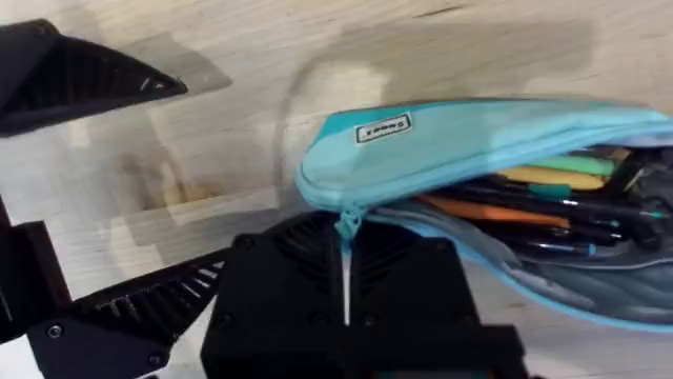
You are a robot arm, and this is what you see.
| the surface at <498, 113> depth | 19.9 cm |
| the surface at <523, 190> depth (from camera) | 22.8 cm |
| the small white sewn tag at pixel <381, 128> camera distance | 22.5 cm |
| viewer distance to the bag at pixel <452, 137> | 19.8 cm |
| camera depth of the surface at <246, 194> | 29.0 cm |
| estimated depth of the surface at <59, 177> | 30.9 cm |
